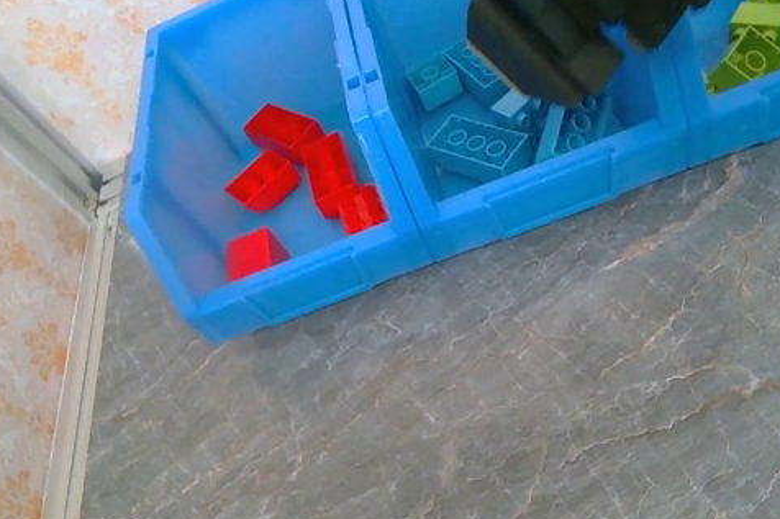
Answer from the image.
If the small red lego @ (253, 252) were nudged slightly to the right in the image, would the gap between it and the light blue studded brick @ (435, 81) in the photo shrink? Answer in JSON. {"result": "yes"}
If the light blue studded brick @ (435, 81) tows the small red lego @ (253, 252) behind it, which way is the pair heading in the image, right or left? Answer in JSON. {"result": "right"}
